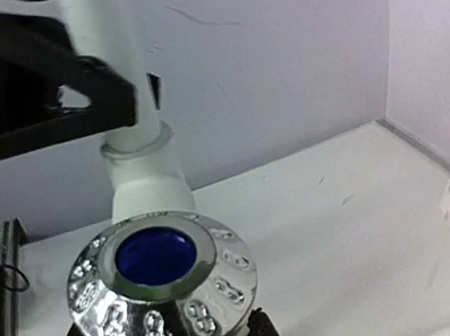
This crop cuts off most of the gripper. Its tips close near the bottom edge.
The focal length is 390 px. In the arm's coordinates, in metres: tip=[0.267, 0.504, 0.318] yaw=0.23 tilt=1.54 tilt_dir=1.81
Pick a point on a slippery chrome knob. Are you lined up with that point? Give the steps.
Slippery chrome knob: at (161, 272)
Spot straight below the gripper: (178, 331)
Error right in the picture ≈ 0.003 m
Error up in the picture ≈ -0.006 m (as if seen from straight overhead; perspective puts the point's pixel above the landing spot)
Picture right, in the arm's axes = (cos(yaw), sin(yaw)) = (cos(0.23), sin(0.23)) = (0.974, 0.228)
Picture up, in the arm's axes = (-sin(yaw), cos(yaw)) = (-0.228, 0.974)
Move = error right × picture right + error up × picture up = 0.003 × (0.974, 0.228) + (-0.006) × (-0.228, 0.974) = (0.004, -0.005) m
Target = tip + move = (0.267, 0.504) + (0.004, -0.005) = (0.271, 0.499) m
Length of the move = √(0.004² + (-0.005)²) = 0.006 m
Lined up (within 0.02 m)? 0.006 < 0.02, so yes
